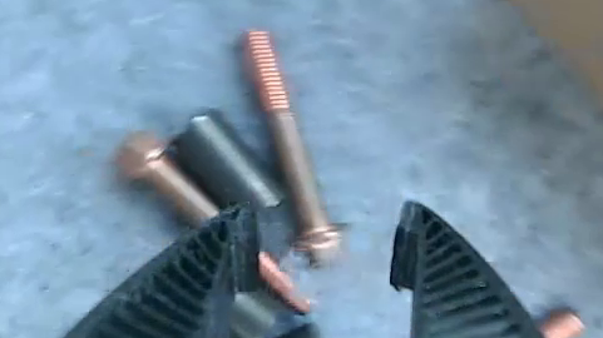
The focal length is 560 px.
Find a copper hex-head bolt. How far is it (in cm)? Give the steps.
Position in the image: (319, 235)
Endpoints: (262, 31), (324, 263)
Size in the image = √((324 − 262)² + (263 − 31)²) = 240 px
Real size ≈ 7.5 cm
Depth = focal length × real size ÷ size in the image = 560 × 7.5 ÷ 240 = 17.5 cm
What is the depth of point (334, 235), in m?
0.174
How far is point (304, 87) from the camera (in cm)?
17.8
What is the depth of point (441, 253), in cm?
10.6
